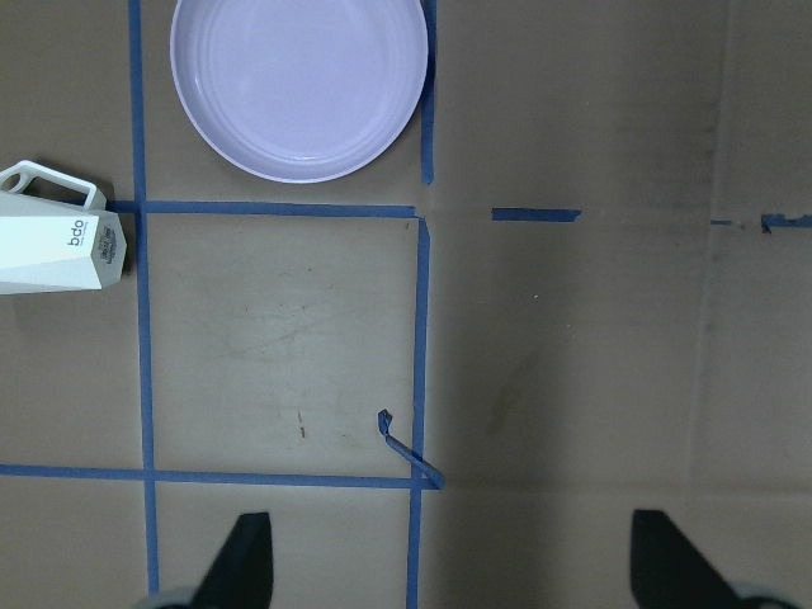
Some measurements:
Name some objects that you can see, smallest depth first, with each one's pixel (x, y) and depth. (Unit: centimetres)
- white plastic pitcher: [46, 246], 43.9 cm
- light purple plate: [283, 90], 47.6 cm
- blue tape: [428, 95], 47.9 cm
- blue tape: [137, 116], 48.8 cm
- blue tape: [775, 220], 48.9 cm
- blue tape: [525, 215], 49.2 cm
- blue tape: [114, 206], 49.8 cm
- blue tape: [141, 218], 49.9 cm
- blue tape: [423, 267], 50.0 cm
- blue tape: [437, 480], 52.6 cm
- blue tape: [161, 476], 53.1 cm
- blue tape: [149, 484], 53.2 cm
- blue tape: [5, 470], 53.2 cm
- blue tape: [414, 546], 53.5 cm

